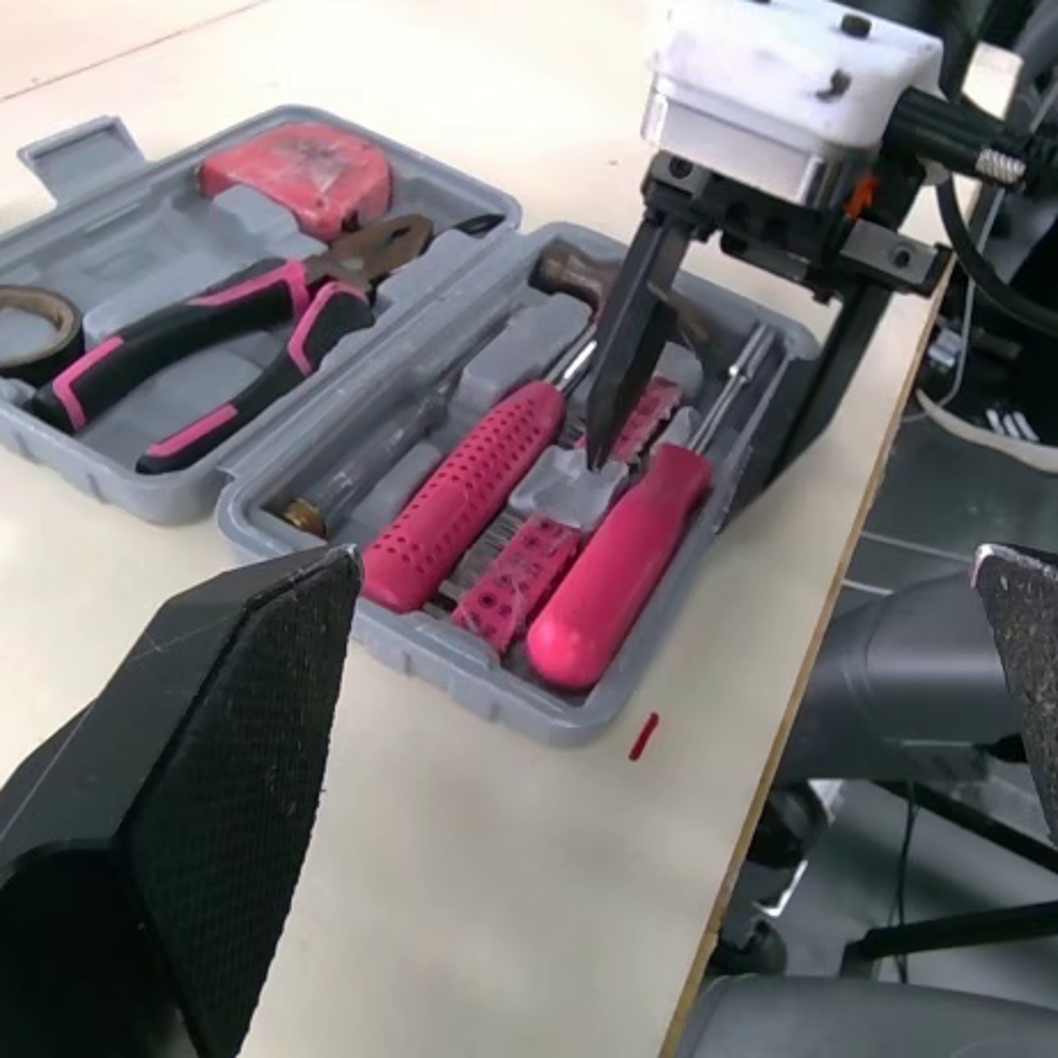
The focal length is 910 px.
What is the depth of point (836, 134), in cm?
15.5
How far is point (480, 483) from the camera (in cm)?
25.8
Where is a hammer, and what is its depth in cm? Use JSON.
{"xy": [584, 276], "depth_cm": 33.9}
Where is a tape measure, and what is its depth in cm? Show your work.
Location: (299, 168)
Opposite edges: (232, 145), (388, 206)
Span in pixels = sqrt((388 - 232)**2 + (206 - 145)**2) = 168 px
Real span ~ 6.3 cm
Depth = focal length * real span / span in pixels = 910 * 6.3 / 168 = 34.1 cm
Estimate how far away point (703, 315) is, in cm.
34.5
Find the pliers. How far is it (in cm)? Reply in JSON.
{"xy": [180, 338], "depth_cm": 28.2}
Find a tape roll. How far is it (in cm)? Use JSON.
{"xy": [1, 324], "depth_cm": 27.5}
